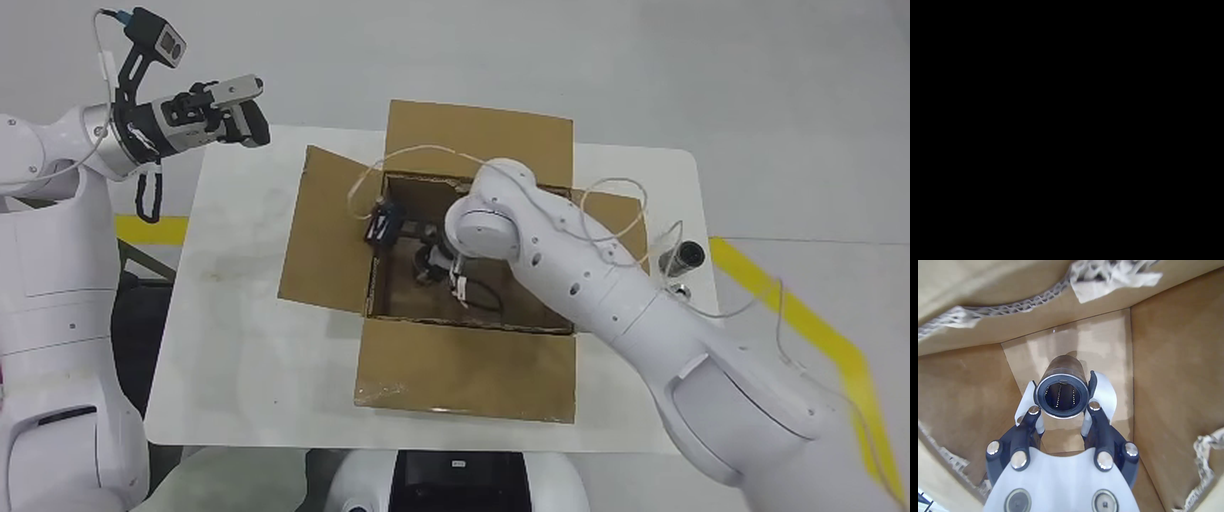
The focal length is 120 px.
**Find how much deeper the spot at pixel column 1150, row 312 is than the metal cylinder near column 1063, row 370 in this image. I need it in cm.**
Approx. 2.2 centimeters.

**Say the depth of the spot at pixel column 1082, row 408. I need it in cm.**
Approx. 10.2 centimeters.

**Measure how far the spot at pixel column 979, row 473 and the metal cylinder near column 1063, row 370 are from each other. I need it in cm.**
Approx. 14.8 centimeters.

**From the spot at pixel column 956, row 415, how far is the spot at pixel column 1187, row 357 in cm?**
Approx. 21.9 centimeters.

